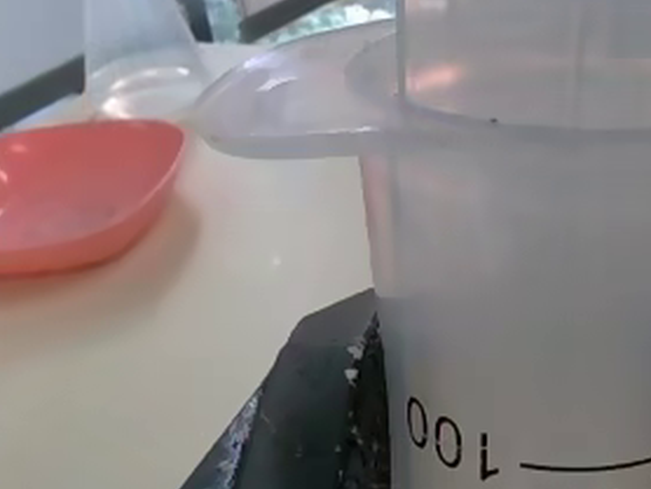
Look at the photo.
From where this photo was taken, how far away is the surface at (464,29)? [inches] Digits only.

2.8

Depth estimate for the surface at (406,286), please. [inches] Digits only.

3.1

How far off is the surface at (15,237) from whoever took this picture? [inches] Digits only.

20.9

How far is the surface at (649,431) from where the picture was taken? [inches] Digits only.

2.9

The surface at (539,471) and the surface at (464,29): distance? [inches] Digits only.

1.4

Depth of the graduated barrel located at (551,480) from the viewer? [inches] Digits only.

2.9

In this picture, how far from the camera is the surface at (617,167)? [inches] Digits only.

2.6

